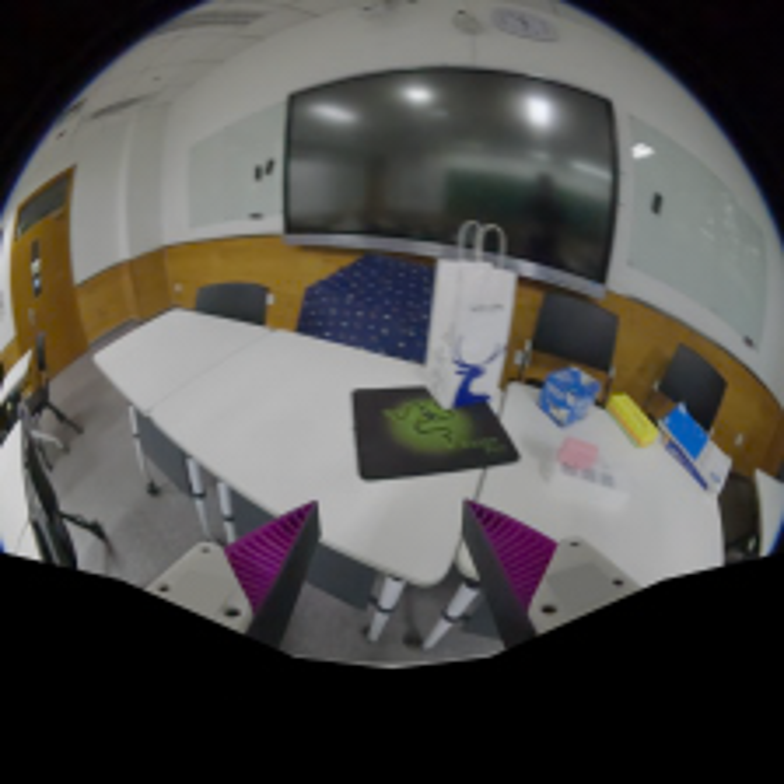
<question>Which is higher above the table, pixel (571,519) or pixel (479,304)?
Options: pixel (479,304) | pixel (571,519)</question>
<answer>pixel (479,304)</answer>
